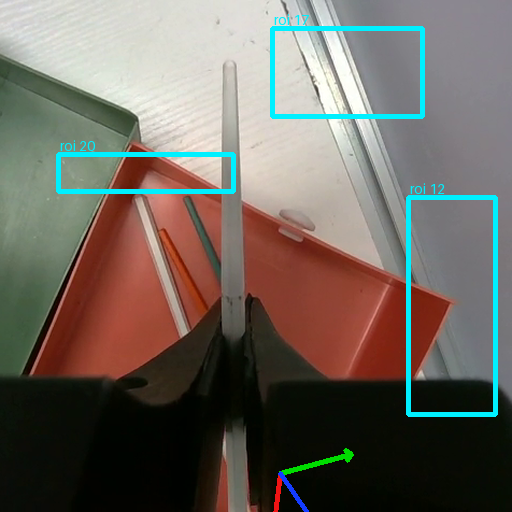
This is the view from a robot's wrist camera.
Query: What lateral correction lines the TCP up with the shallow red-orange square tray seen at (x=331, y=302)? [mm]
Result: 55 mm to the right, approximately.
